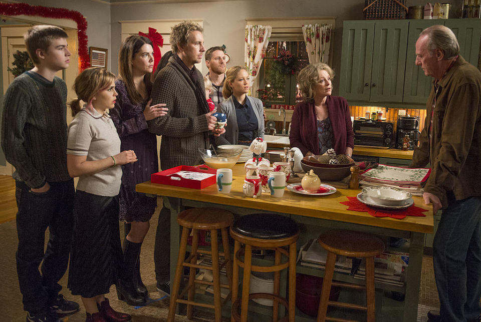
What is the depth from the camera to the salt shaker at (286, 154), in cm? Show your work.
Edge pixels: (286, 146), (286, 162)
True span across the view ≈ 9.9 cm
Span in the image = 162 - 146 = 16 px
Focal length ≈ 400 px
Depth = focal length × true span / span in the image = 400 × 9.9 / 16 = 247.5 cm
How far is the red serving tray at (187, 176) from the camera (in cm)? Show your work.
Edge pixels: (151, 176), (216, 176)
True span across the view ≈ 39.2 cm
Span in the image = 216 - 151 = 65 px
Depth = focal length × true span / span in the image = 400 × 39.2 / 65 = 241.2 cm
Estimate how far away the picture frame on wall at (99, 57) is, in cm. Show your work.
Edge pixels: (98, 47), (98, 67)
True span across the view ≈ 28.7 cm
Span in the image = 67 - 47 = 20 px
Depth = focal length × true span / span in the image = 400 × 28.7 / 20 = 574.0 cm
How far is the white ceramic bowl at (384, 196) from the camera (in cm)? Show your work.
Edge pixels: (363, 190), (411, 198)
True span across the view ≈ 25.2 cm
Span in the image = √((411 - 363)² + (198 - 190)²) = 49 px
Depth = focal length × true span / span in the image = 400 × 25.2 / 49 = 205.7 cm
